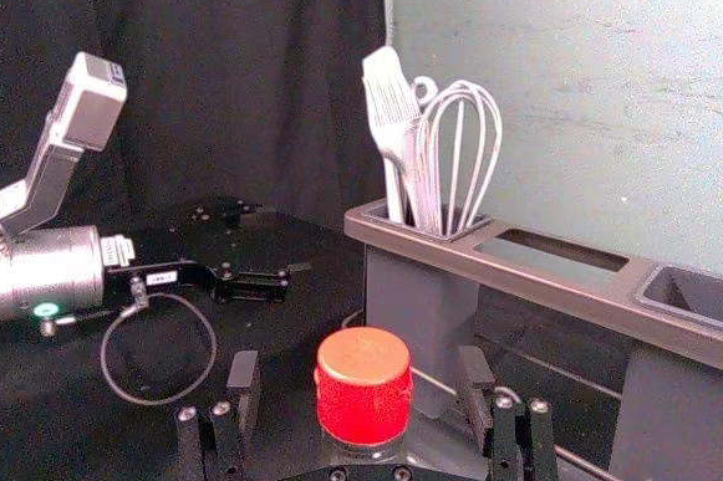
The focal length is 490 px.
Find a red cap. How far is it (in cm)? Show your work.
Location: (362, 373)
Edges: (363, 327), (363, 444)
Size in pixels = 444 - 327 = 117 px
Actual size ≈ 3.4 cm
Distance from the camera = focal length * actual size / size in pixels = 490 * 3.4 / 117 = 14.2 cm
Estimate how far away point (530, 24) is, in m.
0.742
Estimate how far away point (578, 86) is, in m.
0.718
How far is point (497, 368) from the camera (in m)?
0.418
